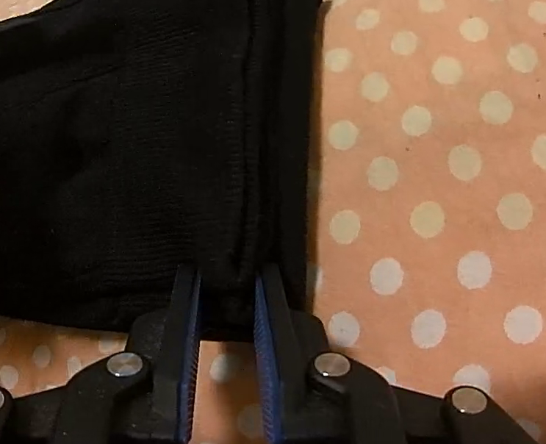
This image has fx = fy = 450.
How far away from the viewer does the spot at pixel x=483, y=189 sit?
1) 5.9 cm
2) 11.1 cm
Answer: 2)
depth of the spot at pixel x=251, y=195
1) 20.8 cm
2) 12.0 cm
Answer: 2)
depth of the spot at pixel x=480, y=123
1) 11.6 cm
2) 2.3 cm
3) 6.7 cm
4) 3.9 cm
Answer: 1)
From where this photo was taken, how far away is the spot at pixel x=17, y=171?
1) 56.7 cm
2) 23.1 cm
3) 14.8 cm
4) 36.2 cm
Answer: 3)
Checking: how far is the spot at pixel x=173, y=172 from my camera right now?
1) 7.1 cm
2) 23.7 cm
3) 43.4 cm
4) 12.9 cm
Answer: 4)
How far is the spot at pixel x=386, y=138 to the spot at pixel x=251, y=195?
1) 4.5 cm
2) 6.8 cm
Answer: 1)
